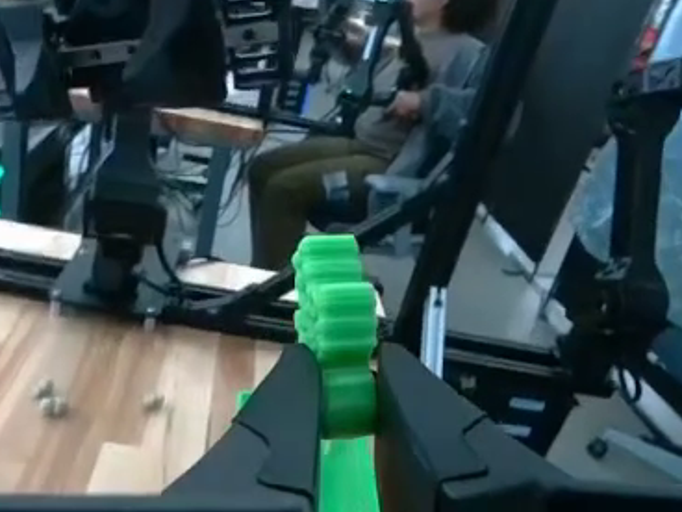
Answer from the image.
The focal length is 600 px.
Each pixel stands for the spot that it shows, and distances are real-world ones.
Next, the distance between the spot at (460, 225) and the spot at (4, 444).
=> 49.4cm.
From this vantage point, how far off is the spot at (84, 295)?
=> 65.7cm.
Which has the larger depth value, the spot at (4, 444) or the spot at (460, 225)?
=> The spot at (460, 225).
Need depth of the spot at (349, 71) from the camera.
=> 189.1cm.
